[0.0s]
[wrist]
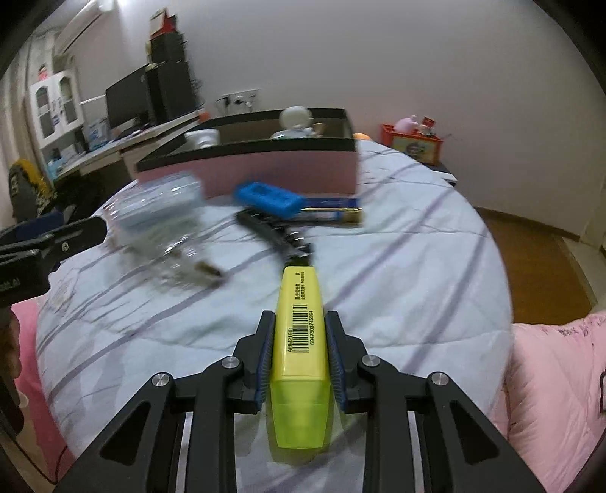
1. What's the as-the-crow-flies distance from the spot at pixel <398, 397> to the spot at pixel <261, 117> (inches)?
About 18.3 inches
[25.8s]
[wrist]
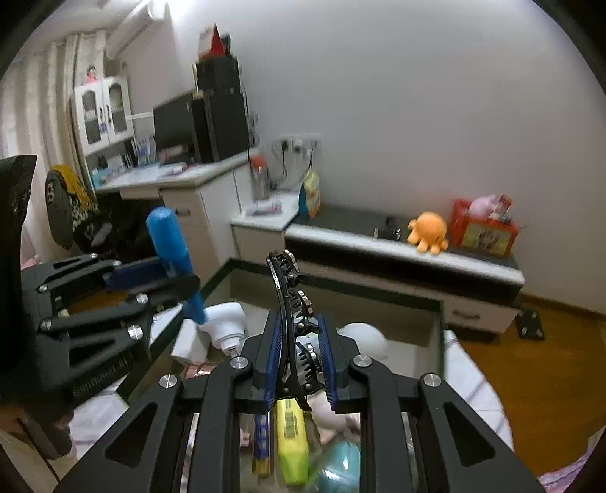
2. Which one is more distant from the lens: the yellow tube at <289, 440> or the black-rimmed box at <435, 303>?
The black-rimmed box
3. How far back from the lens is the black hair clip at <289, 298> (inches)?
About 4.9 inches
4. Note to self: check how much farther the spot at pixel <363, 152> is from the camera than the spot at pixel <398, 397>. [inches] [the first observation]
About 10.4 inches
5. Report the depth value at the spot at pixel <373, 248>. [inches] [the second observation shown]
About 36.5 inches
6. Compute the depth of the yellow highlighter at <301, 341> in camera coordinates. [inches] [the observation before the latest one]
About 3.8 inches
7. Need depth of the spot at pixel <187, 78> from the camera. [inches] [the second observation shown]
About 44.0 inches
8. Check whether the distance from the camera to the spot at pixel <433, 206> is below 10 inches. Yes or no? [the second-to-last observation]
Yes
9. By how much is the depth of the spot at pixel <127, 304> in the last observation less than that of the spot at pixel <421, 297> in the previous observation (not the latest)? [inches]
1.2 inches
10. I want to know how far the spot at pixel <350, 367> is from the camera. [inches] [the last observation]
About 3.0 inches
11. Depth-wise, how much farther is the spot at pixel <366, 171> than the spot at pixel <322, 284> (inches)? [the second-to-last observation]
About 4.8 inches
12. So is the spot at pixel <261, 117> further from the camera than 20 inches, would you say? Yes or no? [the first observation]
No
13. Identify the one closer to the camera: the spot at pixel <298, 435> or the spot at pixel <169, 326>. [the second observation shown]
The spot at pixel <298, 435>
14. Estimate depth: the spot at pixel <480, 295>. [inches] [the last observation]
About 31.5 inches
